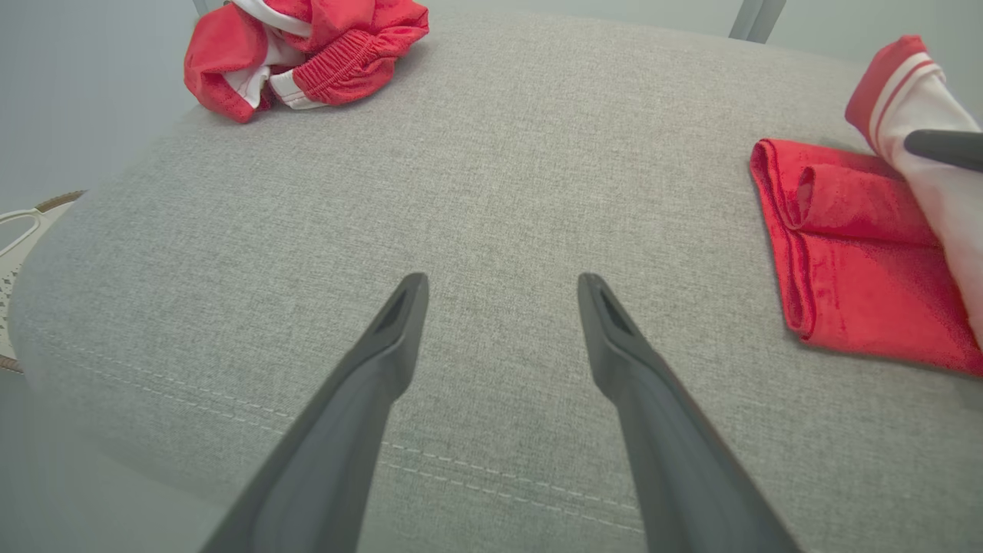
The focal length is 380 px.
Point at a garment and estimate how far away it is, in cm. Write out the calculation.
Position in the image: (322, 47)
Edges: (184, 61), (394, 61)
Size in the image = 394 − 184 = 210 px
Real size ≈ 13.2 cm
Depth = focal length × real size ÷ size in the image = 380 × 13.2 ÷ 210 = 23.9 cm
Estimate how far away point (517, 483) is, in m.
0.14
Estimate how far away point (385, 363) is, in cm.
7.9
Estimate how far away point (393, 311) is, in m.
0.09
